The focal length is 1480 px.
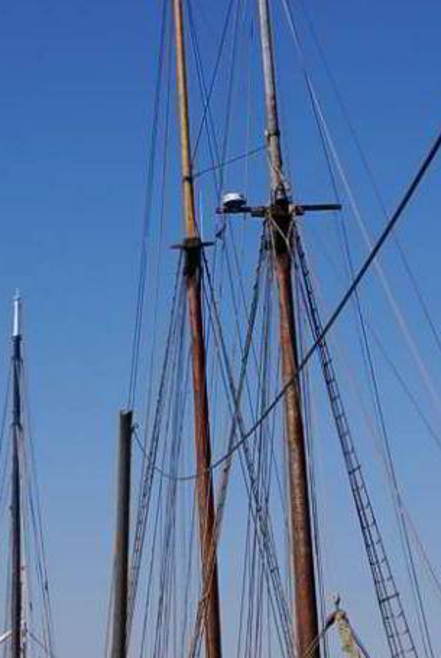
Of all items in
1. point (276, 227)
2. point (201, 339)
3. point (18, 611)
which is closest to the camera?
point (276, 227)

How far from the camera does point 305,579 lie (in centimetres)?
3036

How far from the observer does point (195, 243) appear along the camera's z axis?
143ft

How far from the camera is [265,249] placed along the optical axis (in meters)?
35.4

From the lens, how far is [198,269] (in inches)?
1708

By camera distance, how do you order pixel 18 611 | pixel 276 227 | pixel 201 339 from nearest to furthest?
pixel 276 227
pixel 201 339
pixel 18 611

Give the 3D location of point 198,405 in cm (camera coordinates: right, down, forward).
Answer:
(-61, 216, 4169)

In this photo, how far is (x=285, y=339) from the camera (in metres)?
33.7

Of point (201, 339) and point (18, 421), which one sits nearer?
point (201, 339)

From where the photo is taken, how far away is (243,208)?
3764 cm

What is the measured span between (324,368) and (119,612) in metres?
15.3

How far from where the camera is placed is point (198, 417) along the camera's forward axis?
4149 cm

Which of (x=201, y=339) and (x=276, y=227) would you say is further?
(x=201, y=339)

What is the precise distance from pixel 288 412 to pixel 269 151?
719 centimetres

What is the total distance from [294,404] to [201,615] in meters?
7.76

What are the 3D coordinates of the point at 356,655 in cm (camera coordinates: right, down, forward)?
(273, 655, 2942)

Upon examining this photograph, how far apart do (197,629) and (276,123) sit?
12625 mm

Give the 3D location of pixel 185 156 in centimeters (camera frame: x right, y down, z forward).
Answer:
(-106, -527, 4554)

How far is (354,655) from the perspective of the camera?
96.6 feet

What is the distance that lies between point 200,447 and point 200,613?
17.9 feet

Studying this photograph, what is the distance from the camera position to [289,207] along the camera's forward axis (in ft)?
116

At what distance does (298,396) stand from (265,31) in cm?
985
